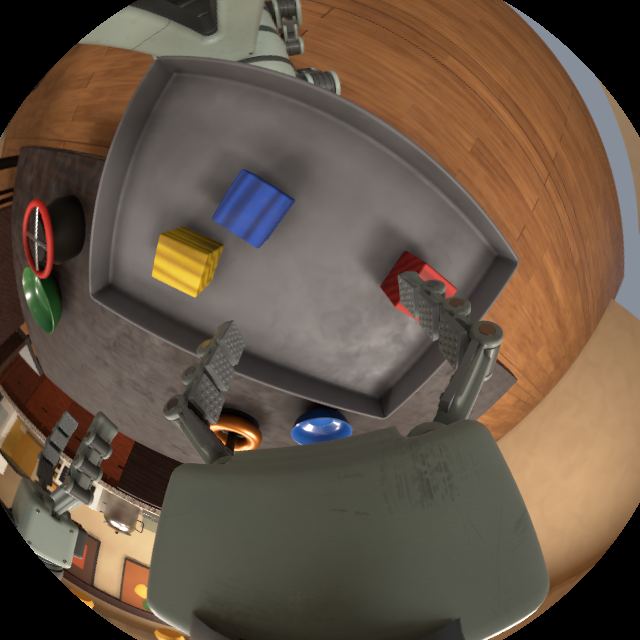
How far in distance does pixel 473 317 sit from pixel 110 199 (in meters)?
0.494

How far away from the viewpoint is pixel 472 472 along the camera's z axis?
0.087 feet

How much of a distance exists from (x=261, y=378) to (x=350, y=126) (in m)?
0.312

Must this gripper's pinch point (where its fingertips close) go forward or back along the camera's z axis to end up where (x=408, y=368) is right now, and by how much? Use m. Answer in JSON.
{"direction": "forward", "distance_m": 0.183}

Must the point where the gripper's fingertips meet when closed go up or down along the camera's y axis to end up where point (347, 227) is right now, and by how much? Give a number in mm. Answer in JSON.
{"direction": "up", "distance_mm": 93}

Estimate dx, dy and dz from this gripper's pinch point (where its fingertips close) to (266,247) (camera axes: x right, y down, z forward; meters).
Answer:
(-0.056, -0.073, 0.080)

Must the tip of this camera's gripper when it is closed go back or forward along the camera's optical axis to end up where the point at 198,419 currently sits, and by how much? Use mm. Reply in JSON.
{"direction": "back", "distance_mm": 72}

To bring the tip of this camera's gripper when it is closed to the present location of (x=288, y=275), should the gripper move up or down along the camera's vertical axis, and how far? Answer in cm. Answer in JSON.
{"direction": "up", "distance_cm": 4.4}

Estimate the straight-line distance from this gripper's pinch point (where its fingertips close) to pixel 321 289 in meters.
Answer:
0.113

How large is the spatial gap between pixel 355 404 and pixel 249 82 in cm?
44.3

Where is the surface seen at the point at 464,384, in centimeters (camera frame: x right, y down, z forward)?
(4.6, 2.0, 5.8)

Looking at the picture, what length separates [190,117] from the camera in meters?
0.140

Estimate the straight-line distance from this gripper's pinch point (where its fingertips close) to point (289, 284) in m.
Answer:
0.114

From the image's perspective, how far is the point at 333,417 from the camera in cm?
33.8

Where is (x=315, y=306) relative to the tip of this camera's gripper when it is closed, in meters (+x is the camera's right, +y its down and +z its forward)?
(-0.003, -0.010, 0.120)

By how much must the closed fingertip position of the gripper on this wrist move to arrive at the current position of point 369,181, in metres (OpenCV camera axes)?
(0.054, -0.138, 0.048)

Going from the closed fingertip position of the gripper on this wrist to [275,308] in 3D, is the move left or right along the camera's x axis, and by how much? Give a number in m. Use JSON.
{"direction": "left", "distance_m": 0.052}

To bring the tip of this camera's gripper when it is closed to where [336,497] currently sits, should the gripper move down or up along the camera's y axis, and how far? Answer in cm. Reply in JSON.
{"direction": "down", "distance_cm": 3.9}

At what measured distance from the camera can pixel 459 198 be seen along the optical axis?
0.182m

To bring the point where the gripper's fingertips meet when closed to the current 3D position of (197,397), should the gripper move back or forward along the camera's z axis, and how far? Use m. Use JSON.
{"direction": "back", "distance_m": 0.059}
